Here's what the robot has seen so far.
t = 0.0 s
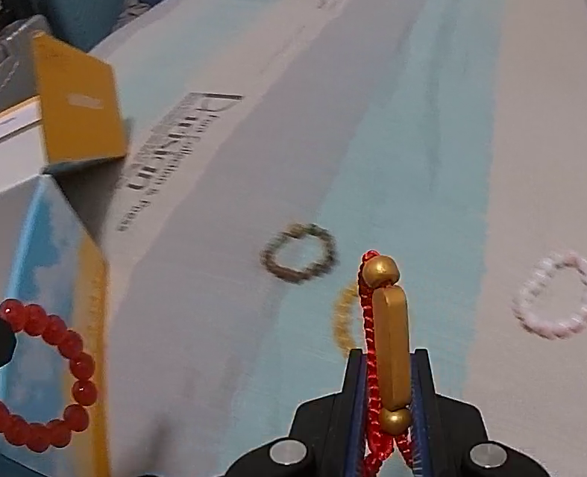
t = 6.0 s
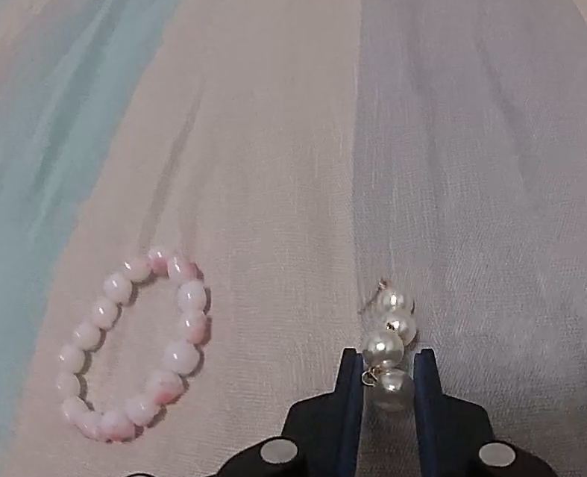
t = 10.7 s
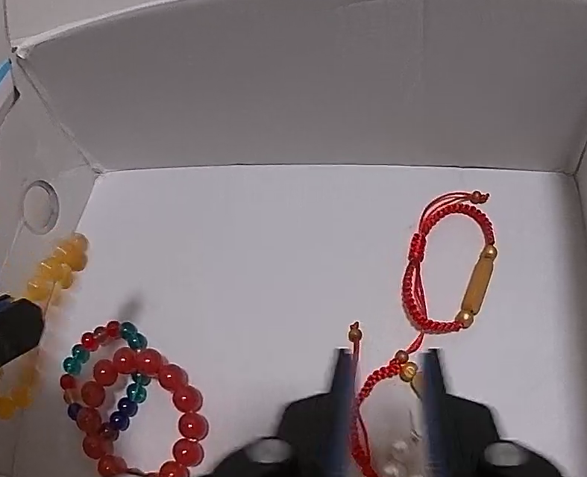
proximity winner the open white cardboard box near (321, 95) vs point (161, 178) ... open white cardboard box near (321, 95)
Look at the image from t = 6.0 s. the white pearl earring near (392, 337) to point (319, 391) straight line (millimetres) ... 28
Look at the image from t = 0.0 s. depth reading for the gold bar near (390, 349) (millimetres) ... 97
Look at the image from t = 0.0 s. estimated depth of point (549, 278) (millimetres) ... 302
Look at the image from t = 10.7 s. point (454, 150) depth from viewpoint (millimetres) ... 242
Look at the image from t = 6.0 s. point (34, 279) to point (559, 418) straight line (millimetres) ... 228
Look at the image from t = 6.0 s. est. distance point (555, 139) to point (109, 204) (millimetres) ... 206
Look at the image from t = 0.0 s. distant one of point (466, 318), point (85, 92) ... point (85, 92)
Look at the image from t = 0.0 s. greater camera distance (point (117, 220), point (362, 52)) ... point (362, 52)
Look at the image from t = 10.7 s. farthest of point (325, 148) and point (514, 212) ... point (325, 148)
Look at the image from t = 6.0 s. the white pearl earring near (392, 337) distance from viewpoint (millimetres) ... 131
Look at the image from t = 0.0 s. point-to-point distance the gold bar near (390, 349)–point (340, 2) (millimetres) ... 822
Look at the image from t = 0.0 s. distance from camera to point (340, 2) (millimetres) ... 774
